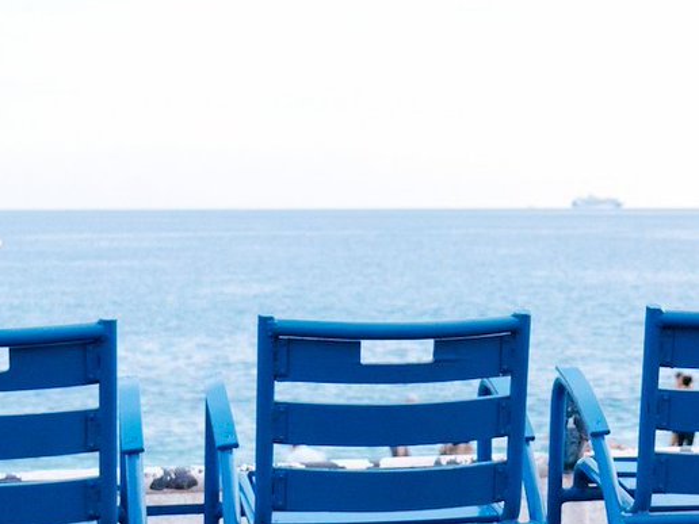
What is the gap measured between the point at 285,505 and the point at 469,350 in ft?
1.74

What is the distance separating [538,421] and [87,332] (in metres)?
37.0

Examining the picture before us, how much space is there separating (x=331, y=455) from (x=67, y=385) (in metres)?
16.9

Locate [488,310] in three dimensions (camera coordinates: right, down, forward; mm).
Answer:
(6314, 2219, 77531)

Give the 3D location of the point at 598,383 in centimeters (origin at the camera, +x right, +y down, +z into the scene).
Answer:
(715, 351, 4874)

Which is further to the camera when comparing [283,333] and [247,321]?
[247,321]

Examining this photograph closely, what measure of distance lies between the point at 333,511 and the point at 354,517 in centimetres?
5

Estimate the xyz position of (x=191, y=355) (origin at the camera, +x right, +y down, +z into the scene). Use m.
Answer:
(-5.25, 3.14, 57.73)

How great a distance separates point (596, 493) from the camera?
4.25 meters

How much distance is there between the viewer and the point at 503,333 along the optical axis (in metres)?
3.69

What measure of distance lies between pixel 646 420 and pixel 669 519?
0.26 meters

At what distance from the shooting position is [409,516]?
151 inches

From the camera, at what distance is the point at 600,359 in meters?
55.1

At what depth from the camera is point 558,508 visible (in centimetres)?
427

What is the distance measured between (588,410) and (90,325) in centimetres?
116

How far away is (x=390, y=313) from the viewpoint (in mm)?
76690

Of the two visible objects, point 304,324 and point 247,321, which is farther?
point 247,321

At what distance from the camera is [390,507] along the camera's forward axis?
3.78m

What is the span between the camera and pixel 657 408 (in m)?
3.74

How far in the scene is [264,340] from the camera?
3.62 meters

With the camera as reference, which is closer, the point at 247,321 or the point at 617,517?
the point at 617,517
